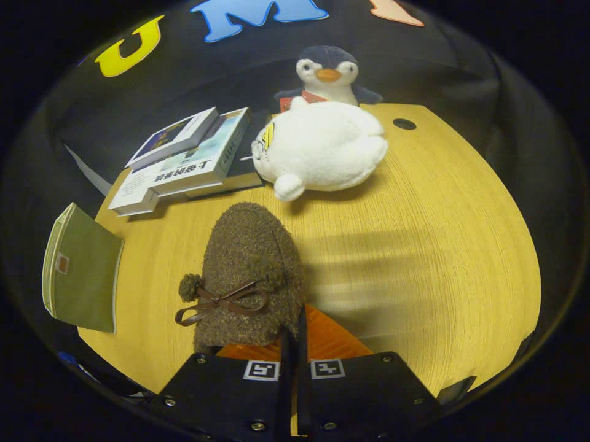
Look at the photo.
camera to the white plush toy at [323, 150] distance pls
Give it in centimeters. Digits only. 22.2
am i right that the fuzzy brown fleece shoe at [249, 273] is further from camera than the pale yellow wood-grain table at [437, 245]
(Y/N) N
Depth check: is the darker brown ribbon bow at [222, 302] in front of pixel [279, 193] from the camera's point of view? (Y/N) Y
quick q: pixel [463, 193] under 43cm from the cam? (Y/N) Y
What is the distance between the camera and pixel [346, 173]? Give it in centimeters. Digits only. 23.2
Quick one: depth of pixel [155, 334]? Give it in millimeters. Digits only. 222
